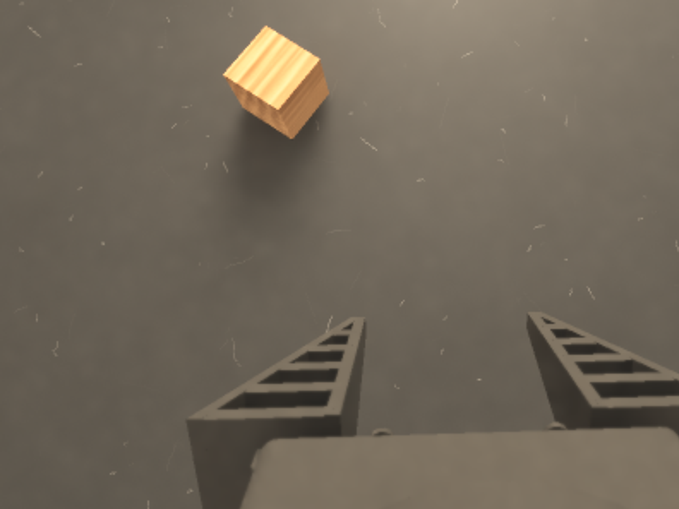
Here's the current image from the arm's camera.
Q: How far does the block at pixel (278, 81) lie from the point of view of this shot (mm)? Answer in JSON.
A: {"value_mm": 272}
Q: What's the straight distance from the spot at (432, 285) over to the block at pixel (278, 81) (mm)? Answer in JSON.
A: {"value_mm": 125}
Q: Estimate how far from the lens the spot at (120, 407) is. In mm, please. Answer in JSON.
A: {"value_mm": 280}
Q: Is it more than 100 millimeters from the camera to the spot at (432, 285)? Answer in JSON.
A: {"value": true}
